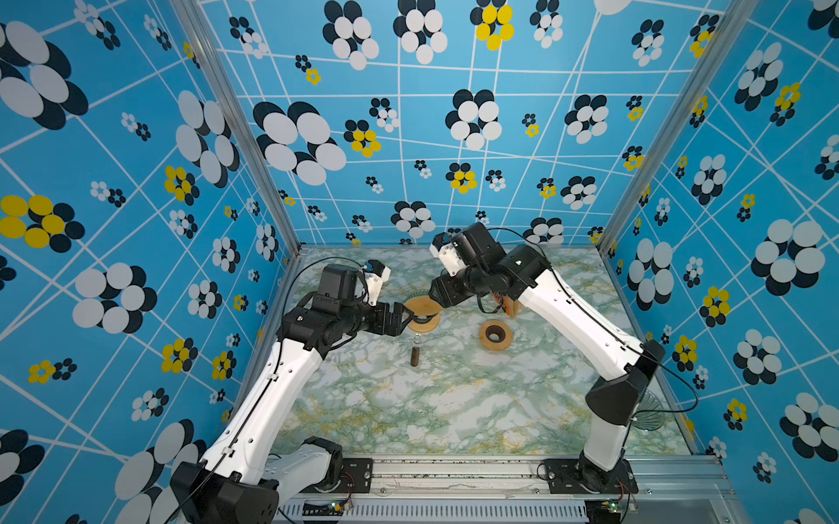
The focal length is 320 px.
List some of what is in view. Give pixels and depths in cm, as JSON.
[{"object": "glass server with wooden handle", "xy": [415, 350], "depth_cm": 87.6}]
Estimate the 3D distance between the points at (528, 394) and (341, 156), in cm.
88.4
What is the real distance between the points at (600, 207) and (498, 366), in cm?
67.1
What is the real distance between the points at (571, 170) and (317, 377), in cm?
99.7
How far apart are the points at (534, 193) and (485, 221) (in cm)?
19.6
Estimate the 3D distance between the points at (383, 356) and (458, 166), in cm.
63.3
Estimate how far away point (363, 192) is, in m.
1.092
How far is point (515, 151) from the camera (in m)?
0.981
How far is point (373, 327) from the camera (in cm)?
64.8
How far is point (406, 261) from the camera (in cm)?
118.3
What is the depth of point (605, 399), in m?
0.484
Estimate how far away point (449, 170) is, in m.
1.036
